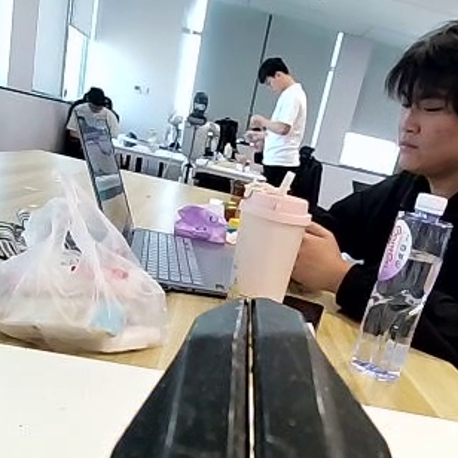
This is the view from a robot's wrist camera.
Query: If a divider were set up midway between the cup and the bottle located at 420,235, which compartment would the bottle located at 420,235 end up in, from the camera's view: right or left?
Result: Right
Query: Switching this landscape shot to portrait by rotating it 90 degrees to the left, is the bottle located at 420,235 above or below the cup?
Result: Above
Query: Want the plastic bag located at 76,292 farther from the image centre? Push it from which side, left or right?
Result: Right
